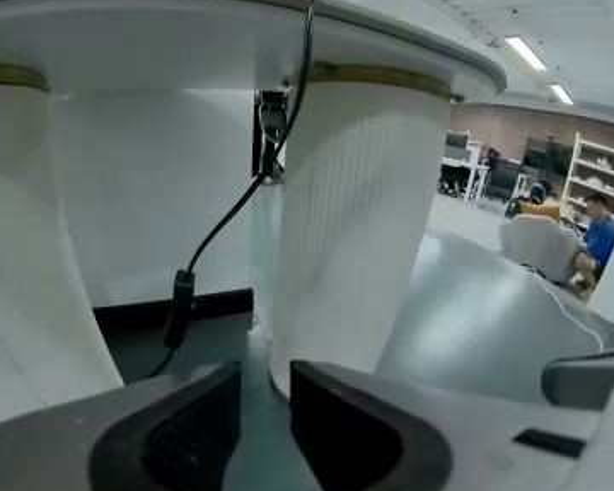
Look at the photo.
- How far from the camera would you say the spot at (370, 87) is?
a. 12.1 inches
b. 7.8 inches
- a
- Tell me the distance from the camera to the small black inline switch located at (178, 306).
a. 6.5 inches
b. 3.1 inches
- a
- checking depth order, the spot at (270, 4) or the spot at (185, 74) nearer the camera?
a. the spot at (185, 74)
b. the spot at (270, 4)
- b
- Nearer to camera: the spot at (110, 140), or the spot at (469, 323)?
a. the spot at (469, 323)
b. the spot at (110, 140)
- b
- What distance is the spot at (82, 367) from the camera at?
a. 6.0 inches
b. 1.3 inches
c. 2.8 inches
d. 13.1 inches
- d
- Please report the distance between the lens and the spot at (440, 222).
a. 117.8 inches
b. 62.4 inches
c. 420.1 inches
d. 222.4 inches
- a
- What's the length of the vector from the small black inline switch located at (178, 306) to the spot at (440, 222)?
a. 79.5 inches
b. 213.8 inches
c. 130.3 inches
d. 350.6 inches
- c
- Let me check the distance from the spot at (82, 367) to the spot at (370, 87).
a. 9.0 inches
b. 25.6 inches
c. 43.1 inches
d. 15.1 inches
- b
